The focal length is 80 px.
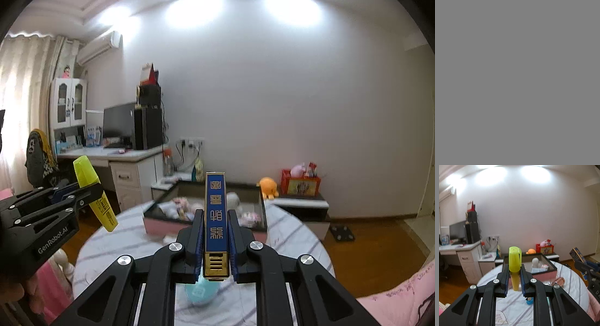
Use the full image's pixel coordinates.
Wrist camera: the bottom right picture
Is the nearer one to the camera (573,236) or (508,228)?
(508,228)

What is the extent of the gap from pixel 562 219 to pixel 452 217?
2652mm

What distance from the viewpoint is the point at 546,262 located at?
18.12 inches

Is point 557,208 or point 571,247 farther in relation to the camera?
point 571,247

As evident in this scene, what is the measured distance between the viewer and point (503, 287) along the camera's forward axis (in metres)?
0.070

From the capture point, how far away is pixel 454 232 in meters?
1.174

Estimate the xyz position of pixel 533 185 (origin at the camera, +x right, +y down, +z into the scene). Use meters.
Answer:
(0.339, -1.302, 1.249)

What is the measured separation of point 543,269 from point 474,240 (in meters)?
1.214

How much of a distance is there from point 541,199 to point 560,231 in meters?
0.825

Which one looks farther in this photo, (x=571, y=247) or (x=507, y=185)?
(x=571, y=247)

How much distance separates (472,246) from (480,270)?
448 mm

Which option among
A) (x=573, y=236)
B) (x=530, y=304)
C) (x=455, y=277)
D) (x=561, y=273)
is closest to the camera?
(x=530, y=304)

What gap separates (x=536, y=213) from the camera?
1419 millimetres

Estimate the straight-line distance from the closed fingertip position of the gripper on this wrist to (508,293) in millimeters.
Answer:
221

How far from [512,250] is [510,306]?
0.232 m

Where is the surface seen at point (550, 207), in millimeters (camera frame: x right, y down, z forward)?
(694, -815, 1412)

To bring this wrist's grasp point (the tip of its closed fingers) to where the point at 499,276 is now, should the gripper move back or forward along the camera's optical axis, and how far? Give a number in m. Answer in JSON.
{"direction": "back", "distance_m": 0.043}

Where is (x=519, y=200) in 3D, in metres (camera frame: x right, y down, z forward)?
(0.006, -0.885, 1.323)

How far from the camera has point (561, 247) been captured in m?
1.664

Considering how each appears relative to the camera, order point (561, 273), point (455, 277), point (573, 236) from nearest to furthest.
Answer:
point (561, 273) < point (455, 277) < point (573, 236)

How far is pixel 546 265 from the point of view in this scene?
1.434 ft

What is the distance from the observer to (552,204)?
4.583ft

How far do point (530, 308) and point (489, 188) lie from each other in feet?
6.059

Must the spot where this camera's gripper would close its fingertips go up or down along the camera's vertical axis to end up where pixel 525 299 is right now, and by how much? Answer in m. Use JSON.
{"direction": "down", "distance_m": 0.171}

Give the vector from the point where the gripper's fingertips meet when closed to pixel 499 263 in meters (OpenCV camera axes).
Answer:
(-0.325, 0.261, 1.082)

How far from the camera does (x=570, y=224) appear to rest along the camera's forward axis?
1.546 meters

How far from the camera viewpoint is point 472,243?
112.3 cm
